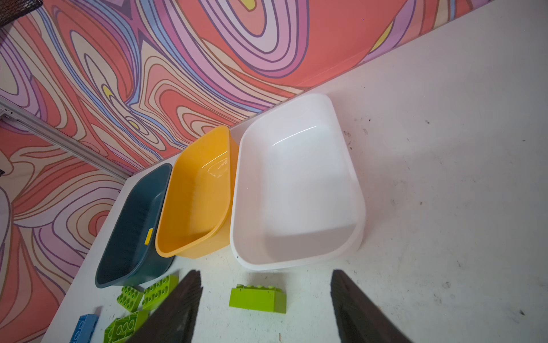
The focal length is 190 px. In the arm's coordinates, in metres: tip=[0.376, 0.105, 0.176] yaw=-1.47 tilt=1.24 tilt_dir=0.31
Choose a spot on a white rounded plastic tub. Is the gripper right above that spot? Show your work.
White rounded plastic tub: pixel (299, 205)
Spot straight below the gripper: (342, 316)
Offset right in the picture ≈ -0.026 m
Offset up in the picture ≈ 0.129 m
Picture right, in the arm's axes = (cos(yaw), sin(yaw)) = (cos(-1.47), sin(-1.47)) = (0.101, -0.995)
Picture up, in the arm's axes = (-sin(yaw), cos(yaw)) = (0.995, 0.101)
Move = offset right × picture right + offset up × picture up = -0.026 × (0.101, -0.995) + 0.129 × (0.995, 0.101) = (0.126, 0.039) m
Goal = tip + move = (0.376, 0.105) + (0.126, 0.039) = (0.502, 0.144) m
Distance to move = √(0.126² + 0.039²) = 0.132 m
Lined up (within 0.02 m)? 0.132 ≥ 0.02, so no
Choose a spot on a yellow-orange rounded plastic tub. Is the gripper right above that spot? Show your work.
Yellow-orange rounded plastic tub: pixel (193, 233)
Spot straight below the gripper: (342, 316)
Offset right in the picture ≈ -0.252 m
Offset up in the picture ≈ 0.140 m
Picture right, in the arm's axes = (cos(yaw), sin(yaw)) = (cos(-1.47), sin(-1.47)) = (0.101, -0.995)
Picture up, in the arm's axes = (-sin(yaw), cos(yaw)) = (0.995, 0.101)
Move = offset right × picture right + offset up × picture up = -0.252 × (0.101, -0.995) + 0.140 × (0.995, 0.101) = (0.114, 0.265) m
Goal = tip + move = (0.376, 0.105) + (0.114, 0.265) = (0.490, 0.370) m
Distance to move = √(0.114² + 0.265²) = 0.288 m
Lined up (within 0.02 m)? 0.288 ≥ 0.02, so no
